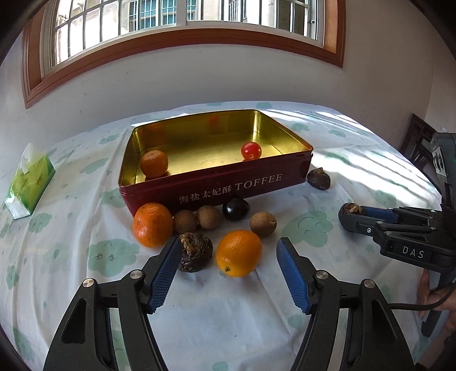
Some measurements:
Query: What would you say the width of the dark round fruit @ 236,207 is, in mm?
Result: 26
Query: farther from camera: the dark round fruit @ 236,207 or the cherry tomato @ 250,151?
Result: cherry tomato
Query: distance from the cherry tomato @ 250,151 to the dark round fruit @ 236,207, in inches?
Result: 4.2
